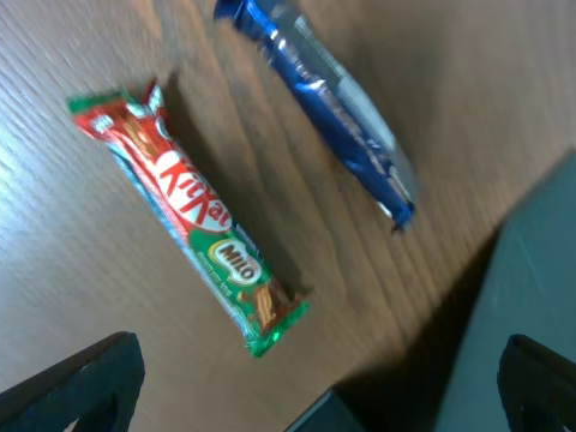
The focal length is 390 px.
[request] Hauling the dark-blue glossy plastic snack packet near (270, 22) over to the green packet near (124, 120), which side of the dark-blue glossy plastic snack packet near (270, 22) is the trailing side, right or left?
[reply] right
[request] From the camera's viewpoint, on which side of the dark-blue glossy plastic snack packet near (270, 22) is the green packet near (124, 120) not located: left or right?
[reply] right
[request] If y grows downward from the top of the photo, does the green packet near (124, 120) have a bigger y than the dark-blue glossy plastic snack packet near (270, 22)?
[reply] yes
